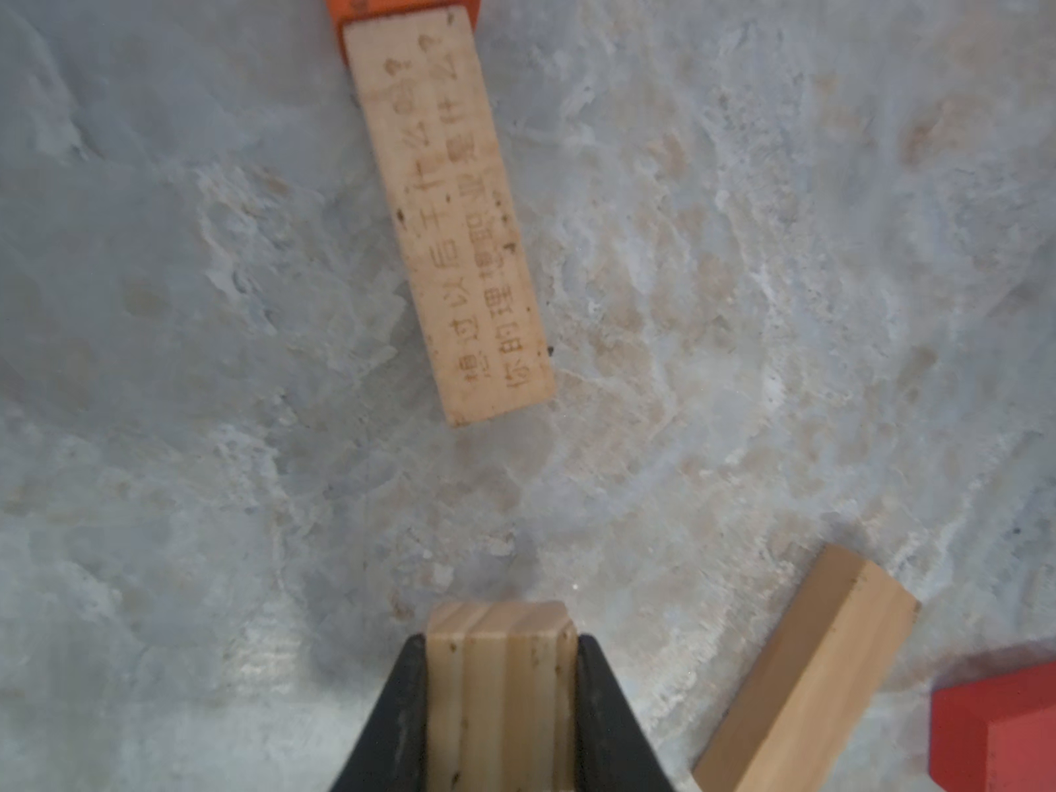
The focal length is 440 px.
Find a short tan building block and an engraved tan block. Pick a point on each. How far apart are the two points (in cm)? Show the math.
Short tan building block: pixel (499, 692), depth ≈ 8.4 cm
Engraved tan block: pixel (457, 212), depth ≈ 8.9 cm
Difference in the image plane ≈ 8.7 cm
Depth difference = 8.9 − 8.4 = 0.5 cm
Total distance = √(difference in the image plane² + depth difference²) = √(8.7² + 0.5²) = 8.7 cm
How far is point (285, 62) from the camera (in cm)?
9.3
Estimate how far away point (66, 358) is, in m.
0.09
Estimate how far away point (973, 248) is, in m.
0.14
